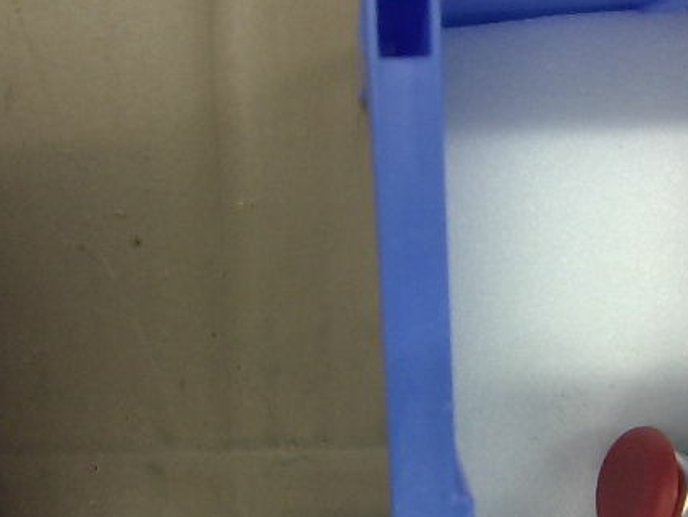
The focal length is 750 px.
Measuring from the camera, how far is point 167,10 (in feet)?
0.801

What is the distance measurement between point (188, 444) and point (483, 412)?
10.5 cm

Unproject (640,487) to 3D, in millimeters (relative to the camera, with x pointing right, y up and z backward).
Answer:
(93, -71, -228)

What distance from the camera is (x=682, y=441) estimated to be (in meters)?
0.251

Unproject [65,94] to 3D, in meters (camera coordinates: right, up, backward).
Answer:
(-0.090, 0.053, -0.249)

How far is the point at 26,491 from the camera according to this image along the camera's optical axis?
27.4cm

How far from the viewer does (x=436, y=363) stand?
12.1 centimetres

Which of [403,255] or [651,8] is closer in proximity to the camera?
[403,255]

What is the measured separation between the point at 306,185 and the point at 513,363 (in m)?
0.092

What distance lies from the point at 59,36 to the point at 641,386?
0.733 feet

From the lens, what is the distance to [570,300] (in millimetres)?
244

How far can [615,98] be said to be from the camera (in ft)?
0.762

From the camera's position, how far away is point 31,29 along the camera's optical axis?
0.807 feet

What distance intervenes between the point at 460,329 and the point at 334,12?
0.365 ft

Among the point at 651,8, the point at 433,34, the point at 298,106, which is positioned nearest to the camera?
the point at 433,34

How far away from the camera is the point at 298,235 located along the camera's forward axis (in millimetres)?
256

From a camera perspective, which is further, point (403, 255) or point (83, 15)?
point (83, 15)

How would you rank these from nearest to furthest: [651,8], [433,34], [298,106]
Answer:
[433,34]
[651,8]
[298,106]

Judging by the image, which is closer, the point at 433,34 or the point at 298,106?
the point at 433,34

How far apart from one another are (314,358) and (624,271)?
10.9cm

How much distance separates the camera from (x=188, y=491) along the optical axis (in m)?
0.273

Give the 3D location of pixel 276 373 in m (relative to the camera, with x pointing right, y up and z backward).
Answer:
(-0.024, -0.040, -0.265)

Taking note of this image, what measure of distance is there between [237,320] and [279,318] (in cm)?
1.4
